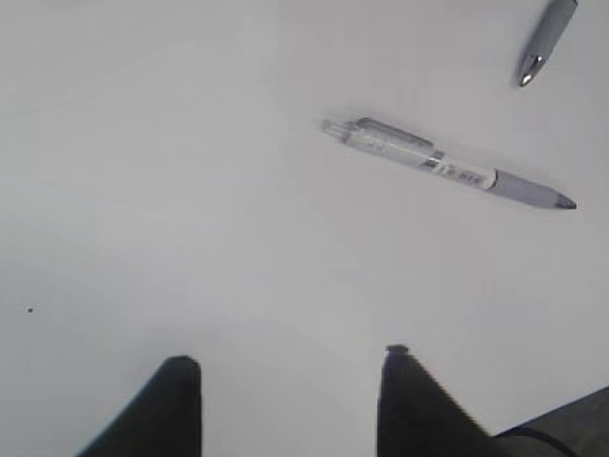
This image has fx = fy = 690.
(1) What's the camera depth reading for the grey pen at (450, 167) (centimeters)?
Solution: 34.9cm
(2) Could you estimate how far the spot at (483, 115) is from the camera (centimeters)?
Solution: 36.8cm
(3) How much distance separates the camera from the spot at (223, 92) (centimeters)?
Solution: 31.8cm
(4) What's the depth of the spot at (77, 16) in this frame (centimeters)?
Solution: 29.5cm
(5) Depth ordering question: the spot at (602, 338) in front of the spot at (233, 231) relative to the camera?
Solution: No
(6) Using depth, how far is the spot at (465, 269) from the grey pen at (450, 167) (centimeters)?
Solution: 5.4cm
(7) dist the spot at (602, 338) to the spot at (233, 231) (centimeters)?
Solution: 21.9cm
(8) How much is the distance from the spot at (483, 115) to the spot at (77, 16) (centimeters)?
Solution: 20.7cm
